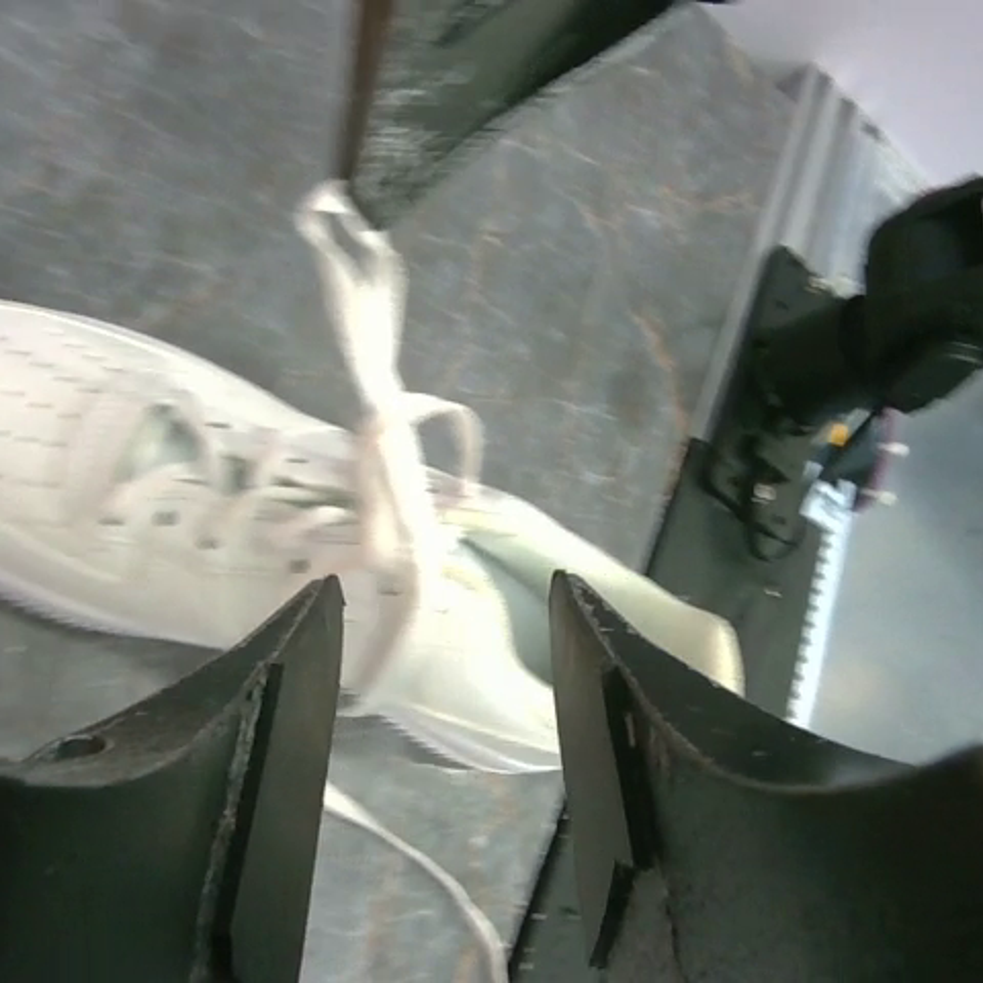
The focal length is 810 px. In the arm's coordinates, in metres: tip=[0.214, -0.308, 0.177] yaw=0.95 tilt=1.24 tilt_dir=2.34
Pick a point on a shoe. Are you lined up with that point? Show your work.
Shoe: at (66, 461)
Going straight down, the gripper lands at: (227, 674)
Gap right in the picture ≈ -0.065 m
Gap up in the picture ≈ 0.047 m
Picture right, in the arm's axes = (cos(yaw), sin(yaw)) = (cos(0.95), sin(0.95)) = (0.582, 0.813)
Picture up, in the arm's axes = (-sin(yaw), cos(yaw)) = (-0.813, 0.582)
Move = gap right * picture right + gap up * picture up = -0.065 * (0.582, 0.813) + 0.047 * (-0.813, 0.582) = (-0.076, -0.025) m
Goal = tip + move = (0.214, -0.308) + (-0.076, -0.025) = (0.138, -0.333) m
Length of the move = sqrt((-0.076)^2 + (-0.025)^2) = 0.080 m
Lined up (within 0.02 m)? 0.080 >= 0.02, so no
